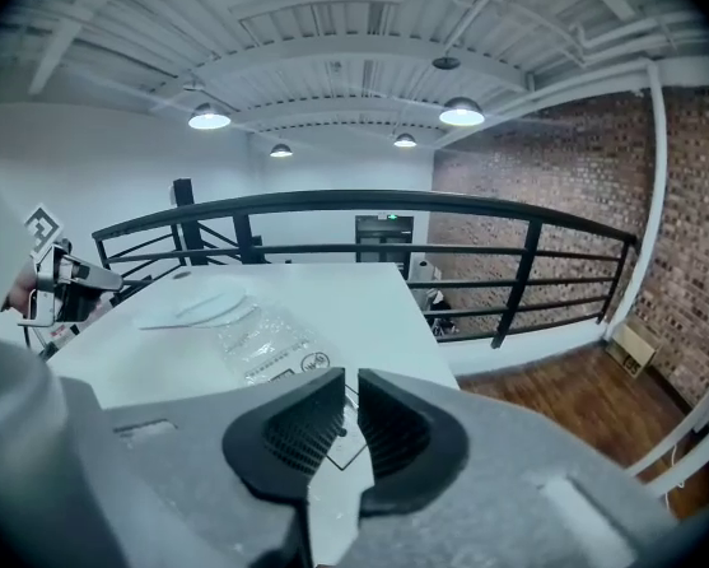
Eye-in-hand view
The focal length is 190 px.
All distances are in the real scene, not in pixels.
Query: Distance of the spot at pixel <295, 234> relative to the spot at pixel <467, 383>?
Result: 6.07 meters
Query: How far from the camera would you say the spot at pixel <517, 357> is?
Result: 1.05 meters
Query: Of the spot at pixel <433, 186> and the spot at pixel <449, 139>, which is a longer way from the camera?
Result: the spot at pixel <433, 186>
